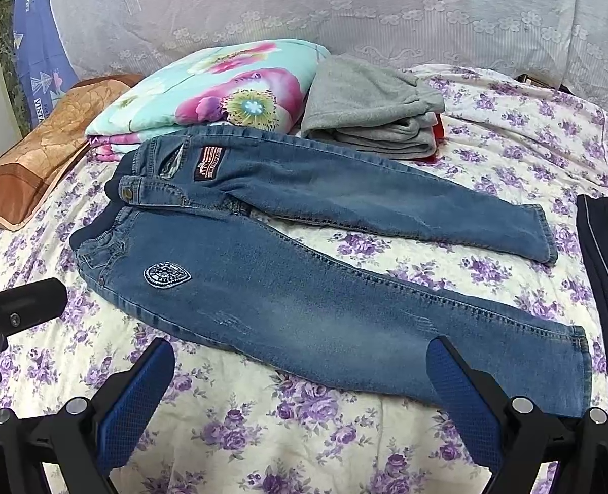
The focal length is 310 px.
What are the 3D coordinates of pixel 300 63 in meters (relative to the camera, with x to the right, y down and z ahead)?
(-0.006, -0.380, 0.564)

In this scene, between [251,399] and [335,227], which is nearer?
[251,399]

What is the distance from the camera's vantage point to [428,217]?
383 mm

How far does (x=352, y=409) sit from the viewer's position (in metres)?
0.240

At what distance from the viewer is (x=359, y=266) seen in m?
0.349

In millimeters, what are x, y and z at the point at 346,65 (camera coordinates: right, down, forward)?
(82, -351, 527)

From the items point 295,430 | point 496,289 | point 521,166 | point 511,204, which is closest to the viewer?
point 295,430

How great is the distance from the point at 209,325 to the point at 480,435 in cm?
25.5

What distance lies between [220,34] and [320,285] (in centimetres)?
73.7

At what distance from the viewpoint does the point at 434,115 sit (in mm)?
443

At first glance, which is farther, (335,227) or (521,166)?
(521,166)

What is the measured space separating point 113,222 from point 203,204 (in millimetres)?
150

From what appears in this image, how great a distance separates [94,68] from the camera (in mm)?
737

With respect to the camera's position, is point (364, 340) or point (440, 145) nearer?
point (364, 340)

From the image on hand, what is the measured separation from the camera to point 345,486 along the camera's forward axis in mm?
193

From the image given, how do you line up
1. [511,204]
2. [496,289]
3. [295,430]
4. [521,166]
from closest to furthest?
[295,430] < [496,289] < [511,204] < [521,166]

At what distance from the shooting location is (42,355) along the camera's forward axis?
0.255m

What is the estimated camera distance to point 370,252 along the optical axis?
0.360 metres

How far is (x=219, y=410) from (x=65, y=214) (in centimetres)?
44.0

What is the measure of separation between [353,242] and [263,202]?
119 millimetres

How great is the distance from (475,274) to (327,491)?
277mm

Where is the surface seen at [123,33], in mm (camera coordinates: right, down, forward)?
(-536, -644, 652)

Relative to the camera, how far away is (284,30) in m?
0.642
